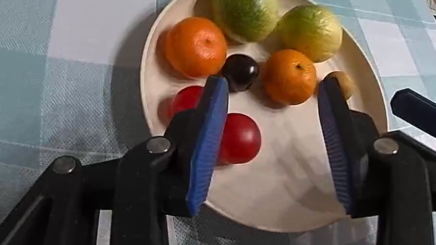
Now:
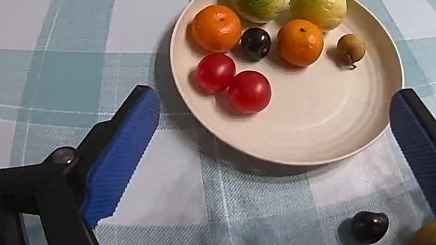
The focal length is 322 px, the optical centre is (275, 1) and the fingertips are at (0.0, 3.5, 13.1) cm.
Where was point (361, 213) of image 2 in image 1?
out of view
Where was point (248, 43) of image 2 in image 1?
[234, 73]
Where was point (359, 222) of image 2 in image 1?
out of view
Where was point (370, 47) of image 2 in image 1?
[353, 86]
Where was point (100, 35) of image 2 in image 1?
[42, 28]
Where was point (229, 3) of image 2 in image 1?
[211, 13]
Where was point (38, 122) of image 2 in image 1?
out of view
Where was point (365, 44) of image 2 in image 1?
[353, 86]
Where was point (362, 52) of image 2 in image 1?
[349, 95]
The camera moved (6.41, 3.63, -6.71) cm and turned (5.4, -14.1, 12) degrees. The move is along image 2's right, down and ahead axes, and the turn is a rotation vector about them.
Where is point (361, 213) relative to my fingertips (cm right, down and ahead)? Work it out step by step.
In image 1: out of view, so can't triangulate
Depth ~ 19.6 cm
Right of the camera ~ 6.5 cm
Down from the camera ~ 15.9 cm
Offset = (right, down, depth) - fingertips = (6.5, 15.9, 19.6) - (0.0, 3.5, 13.1) = (6.5, 12.4, 6.5) cm
Between the fingers? no
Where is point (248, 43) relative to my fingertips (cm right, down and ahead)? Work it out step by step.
In image 1: (234, 73)
Lens distortion: small
Corrected for the turn = (234, 73) rotated by (-5.4, 14.1, -12) degrees = (333, 105)
Disparity in x = 333 - 248 = 85 px
Pixels from centre = 333 - 275 = 58 px
Depth = (focal length * move right - pixels from centre * move ahead) / disparity = (322 * 6.41 - 58 * (-6.71)) / 85 = (2064.02 - (-389.18)) / 85 = 2453.2 / 85 = 28.9 cm
Right of the camera = (x - centre x) * depth / focal length = (248 - 275) * 28.9 / 322 = -2.4 cm
Down from the camera = (y - centre y) * depth / focal length = (43 - 1) * 28.9 / 322 = 3.8 cm
Offset = (right, down, depth) - fingertips = (-2.4, 3.8, 28.9) - (0.0, 3.5, 13.1) = (-2.4, 0.3, 15.8) cm
Between the fingers? no
